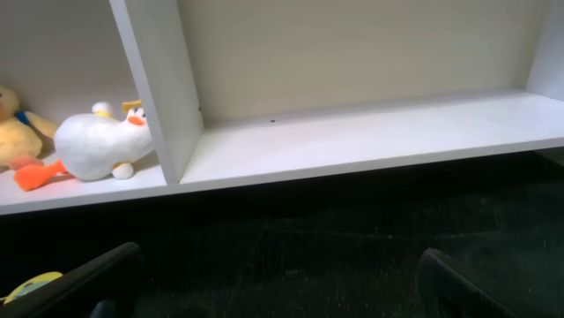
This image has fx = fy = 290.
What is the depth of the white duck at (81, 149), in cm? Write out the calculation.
Physical size ≈ 7.5 cm
Endpoints: (77, 114), (85, 180)
Apparent size = √((85 − 77)² + (180 − 114)²) = 66 px
Depth = focal length × physical size ÷ apparent size = 290 × 7.5 ÷ 66 = 33.0 cm
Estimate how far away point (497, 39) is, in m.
0.455
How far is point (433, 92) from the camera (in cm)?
48.9
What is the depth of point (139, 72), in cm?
26.0
